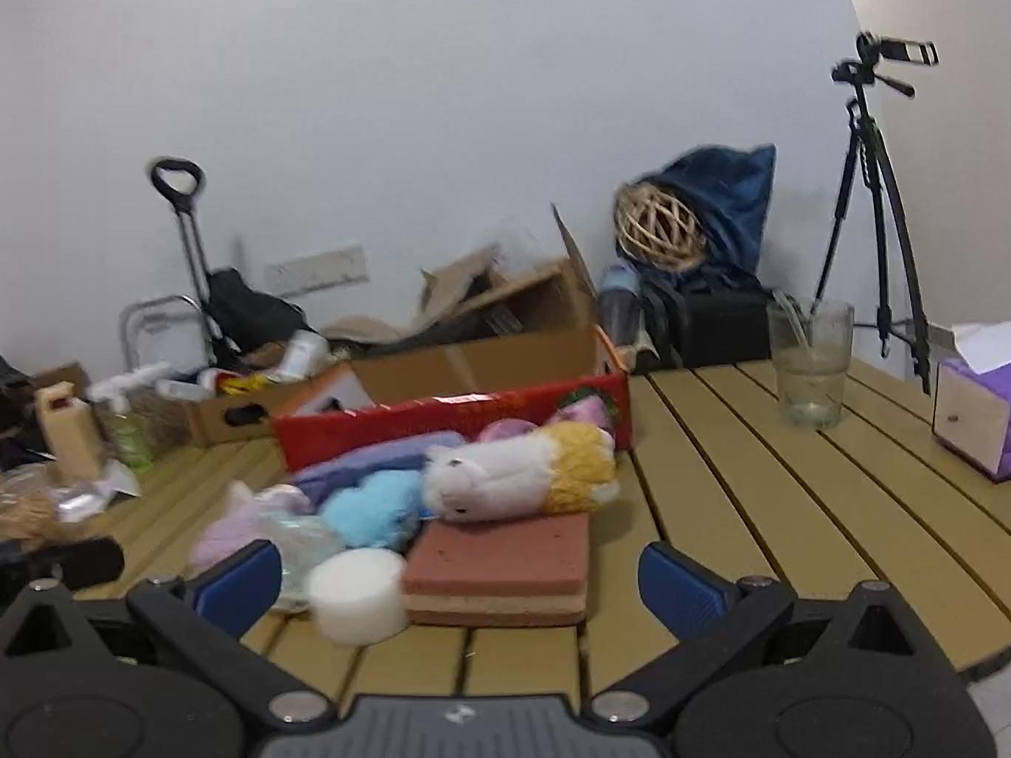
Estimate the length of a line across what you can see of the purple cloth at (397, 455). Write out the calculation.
Actual size ≈ 13.2 cm
Edges: (301, 490), (460, 434)
Size in pixels = √((460 - 301)² + (490 - 434)²) = 169 px
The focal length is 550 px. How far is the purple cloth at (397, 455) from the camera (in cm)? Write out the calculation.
Distance = focal length · actual size / size in pixels = 550 · 13.2 / 169 = 43.0 cm
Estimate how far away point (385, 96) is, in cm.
110.1
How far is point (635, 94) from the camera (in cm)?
103.5
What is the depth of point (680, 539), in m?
0.322
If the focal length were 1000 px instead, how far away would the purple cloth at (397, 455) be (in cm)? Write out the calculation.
Distance = focal length · actual size / size in pixels = 1000 · 13.2 / 169 = 78.1 cm
